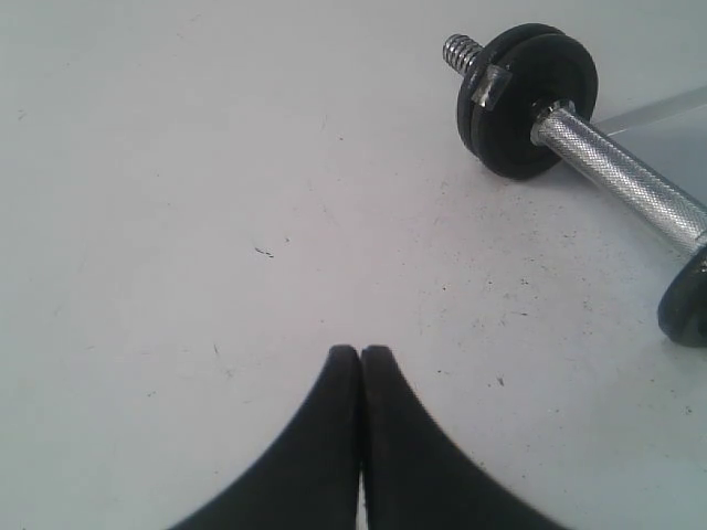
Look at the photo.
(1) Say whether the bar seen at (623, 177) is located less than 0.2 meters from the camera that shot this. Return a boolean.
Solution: False
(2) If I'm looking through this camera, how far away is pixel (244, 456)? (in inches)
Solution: 9 inches
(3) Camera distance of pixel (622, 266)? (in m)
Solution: 0.31 meters
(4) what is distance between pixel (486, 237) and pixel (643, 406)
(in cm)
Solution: 12 centimeters
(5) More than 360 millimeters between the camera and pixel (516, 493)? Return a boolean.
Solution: False
